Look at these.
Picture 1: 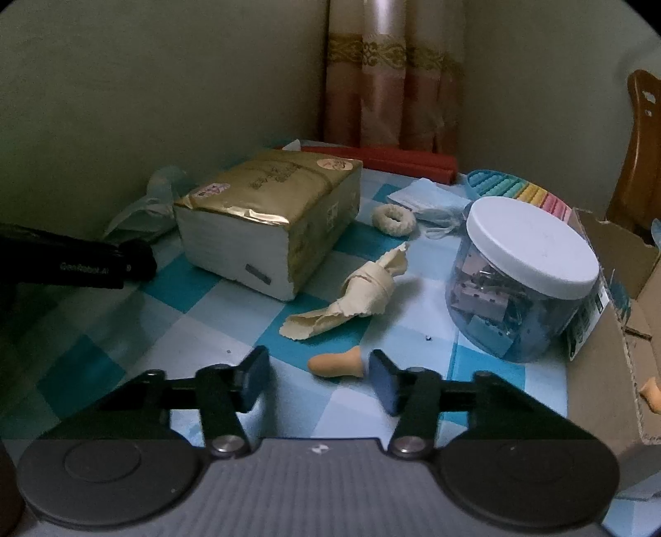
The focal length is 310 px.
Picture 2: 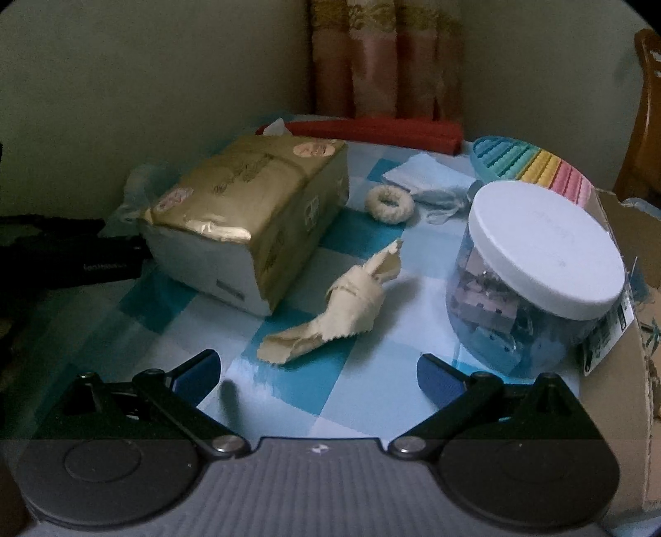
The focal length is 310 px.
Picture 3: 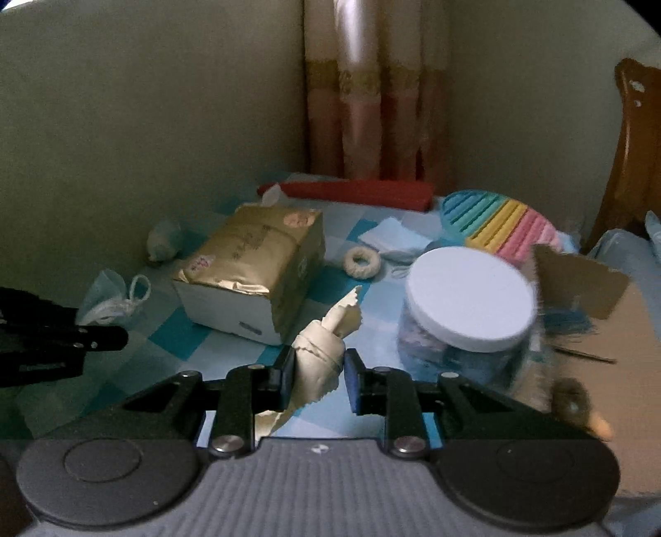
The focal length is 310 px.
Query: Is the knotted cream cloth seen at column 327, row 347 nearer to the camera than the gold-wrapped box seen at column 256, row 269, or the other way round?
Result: knotted cream cloth
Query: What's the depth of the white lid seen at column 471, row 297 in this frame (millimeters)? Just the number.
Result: 186
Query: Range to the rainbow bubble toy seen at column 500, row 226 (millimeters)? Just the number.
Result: 372
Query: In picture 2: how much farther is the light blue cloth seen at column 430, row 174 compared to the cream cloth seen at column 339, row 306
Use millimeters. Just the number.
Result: 83
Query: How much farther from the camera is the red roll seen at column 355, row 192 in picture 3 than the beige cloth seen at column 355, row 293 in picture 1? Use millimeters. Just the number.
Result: 258
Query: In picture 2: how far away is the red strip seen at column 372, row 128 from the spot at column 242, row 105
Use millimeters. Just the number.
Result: 196
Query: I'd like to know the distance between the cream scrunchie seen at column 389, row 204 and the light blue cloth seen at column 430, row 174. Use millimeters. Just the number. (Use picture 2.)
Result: 45
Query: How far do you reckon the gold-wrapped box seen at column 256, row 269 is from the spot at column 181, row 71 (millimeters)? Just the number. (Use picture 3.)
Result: 298
